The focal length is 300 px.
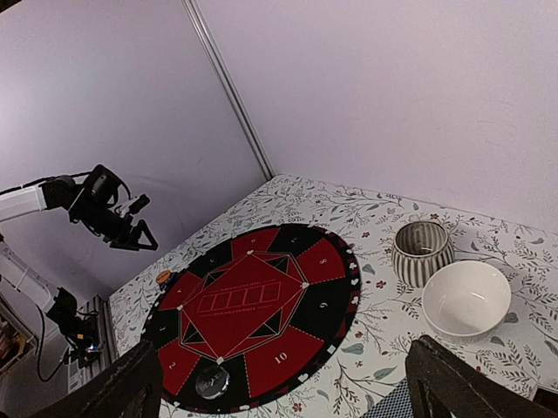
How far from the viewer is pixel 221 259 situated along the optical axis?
0.715 m

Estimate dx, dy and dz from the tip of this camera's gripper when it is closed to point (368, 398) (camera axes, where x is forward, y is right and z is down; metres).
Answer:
(0.214, 0.108, 0.186)

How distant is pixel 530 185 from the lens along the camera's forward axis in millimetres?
363

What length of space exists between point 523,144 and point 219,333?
605mm

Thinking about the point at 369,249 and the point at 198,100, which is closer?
the point at 369,249

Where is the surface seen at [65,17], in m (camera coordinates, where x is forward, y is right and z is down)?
(0.591, -0.634, -0.561)

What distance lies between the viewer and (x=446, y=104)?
41.9 cm

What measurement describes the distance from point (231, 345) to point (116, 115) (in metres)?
0.709

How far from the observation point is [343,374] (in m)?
0.352

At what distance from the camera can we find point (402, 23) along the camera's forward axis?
1.283 feet

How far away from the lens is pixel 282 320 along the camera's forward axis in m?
0.477

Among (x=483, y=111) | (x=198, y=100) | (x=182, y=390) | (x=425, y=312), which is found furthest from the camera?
(x=198, y=100)

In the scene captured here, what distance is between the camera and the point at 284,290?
539mm

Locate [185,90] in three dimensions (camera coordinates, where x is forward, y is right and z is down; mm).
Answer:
(857, -301, -371)

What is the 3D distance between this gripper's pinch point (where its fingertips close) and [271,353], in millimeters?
376

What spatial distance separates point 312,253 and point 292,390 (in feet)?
0.966

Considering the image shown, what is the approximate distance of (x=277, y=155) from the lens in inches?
38.32

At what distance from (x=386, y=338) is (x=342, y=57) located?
509mm

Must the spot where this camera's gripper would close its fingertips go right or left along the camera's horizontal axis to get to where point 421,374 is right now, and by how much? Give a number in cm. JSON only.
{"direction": "right", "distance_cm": 4.8}

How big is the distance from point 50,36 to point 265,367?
1001 millimetres

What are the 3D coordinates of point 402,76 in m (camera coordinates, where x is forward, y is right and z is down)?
(0.457, 0.213, -0.230)

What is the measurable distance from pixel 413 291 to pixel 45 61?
1.056 metres

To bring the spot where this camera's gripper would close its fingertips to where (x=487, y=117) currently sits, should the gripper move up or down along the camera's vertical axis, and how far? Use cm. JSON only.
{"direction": "up", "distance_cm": 19.3}

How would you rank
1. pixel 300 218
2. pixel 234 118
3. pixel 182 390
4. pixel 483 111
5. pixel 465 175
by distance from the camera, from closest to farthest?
pixel 483 111
pixel 182 390
pixel 465 175
pixel 300 218
pixel 234 118

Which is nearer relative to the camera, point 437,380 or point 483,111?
point 437,380

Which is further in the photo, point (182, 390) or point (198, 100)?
point (198, 100)

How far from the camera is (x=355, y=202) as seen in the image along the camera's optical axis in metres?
0.699
